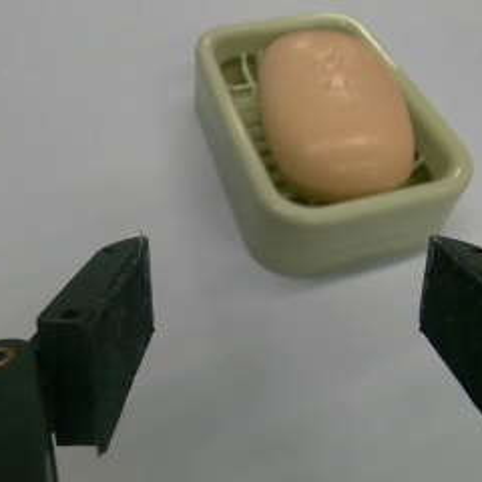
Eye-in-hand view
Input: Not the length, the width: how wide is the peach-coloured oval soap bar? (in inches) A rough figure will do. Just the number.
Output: 2
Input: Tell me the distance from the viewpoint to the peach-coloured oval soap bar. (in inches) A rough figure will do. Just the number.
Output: 6
